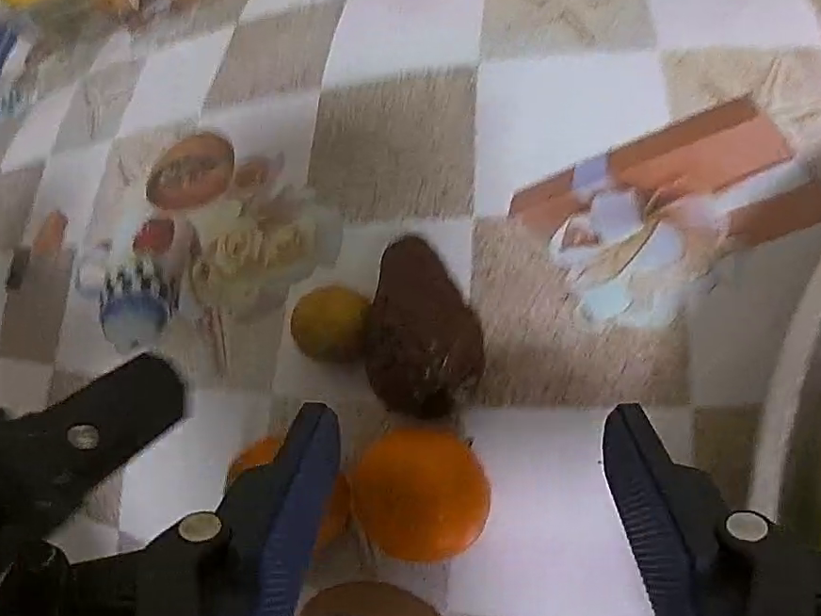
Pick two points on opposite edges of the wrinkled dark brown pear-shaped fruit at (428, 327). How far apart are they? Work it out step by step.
Actual size ≈ 3.1 cm
Edges: (365, 327), (481, 327)
Apparent size = 481 - 365 = 116 px
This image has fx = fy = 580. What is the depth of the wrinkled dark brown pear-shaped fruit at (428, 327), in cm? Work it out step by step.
Distance from the camera = focal length × actual size / apparent size = 580 × 3.1 / 116 = 15.5 cm
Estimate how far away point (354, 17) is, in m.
0.235
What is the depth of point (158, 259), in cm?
21.8
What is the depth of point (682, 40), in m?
0.186
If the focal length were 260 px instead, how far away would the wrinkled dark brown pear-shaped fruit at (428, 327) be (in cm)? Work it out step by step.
Distance from the camera = focal length × actual size / apparent size = 260 × 3.1 / 116 = 6.9 cm
